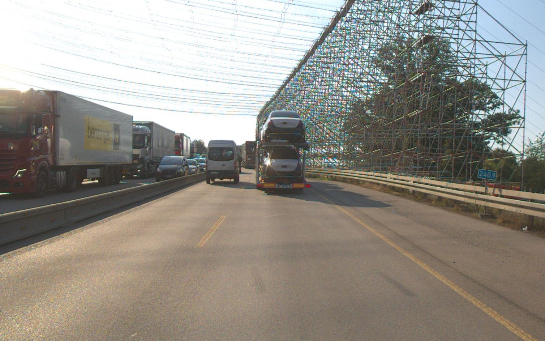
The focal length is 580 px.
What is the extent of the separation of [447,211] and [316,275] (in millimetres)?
12634

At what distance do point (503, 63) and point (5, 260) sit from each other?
29681mm

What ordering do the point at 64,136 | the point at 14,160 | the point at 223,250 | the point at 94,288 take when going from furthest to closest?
the point at 64,136 > the point at 14,160 > the point at 223,250 > the point at 94,288

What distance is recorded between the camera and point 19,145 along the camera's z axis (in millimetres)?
21000

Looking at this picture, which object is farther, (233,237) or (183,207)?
(183,207)

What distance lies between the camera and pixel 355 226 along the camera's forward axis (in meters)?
14.4

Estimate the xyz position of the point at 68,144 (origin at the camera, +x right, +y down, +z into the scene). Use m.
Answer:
(-8.54, -1.03, 24.90)

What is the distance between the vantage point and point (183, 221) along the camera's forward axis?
15.1 meters

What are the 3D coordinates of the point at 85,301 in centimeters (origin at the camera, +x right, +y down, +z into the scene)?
(-205, 137, 656)

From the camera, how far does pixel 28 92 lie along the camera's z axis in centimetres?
2150

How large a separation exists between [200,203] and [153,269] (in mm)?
12583

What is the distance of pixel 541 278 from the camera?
26.1ft

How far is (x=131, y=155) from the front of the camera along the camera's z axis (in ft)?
121

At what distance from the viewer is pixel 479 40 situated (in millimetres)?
32291

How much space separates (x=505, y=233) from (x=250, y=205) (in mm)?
9508

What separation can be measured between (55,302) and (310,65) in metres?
74.2

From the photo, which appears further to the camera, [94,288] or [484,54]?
[484,54]

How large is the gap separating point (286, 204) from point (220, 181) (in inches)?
608

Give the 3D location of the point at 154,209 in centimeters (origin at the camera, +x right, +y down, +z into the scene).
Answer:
(-368, 116, 1852)

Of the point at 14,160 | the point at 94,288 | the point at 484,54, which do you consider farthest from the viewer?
the point at 484,54

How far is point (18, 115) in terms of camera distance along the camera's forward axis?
22.8 m

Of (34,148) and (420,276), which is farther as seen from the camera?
(34,148)

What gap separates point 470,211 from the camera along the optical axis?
63.1ft
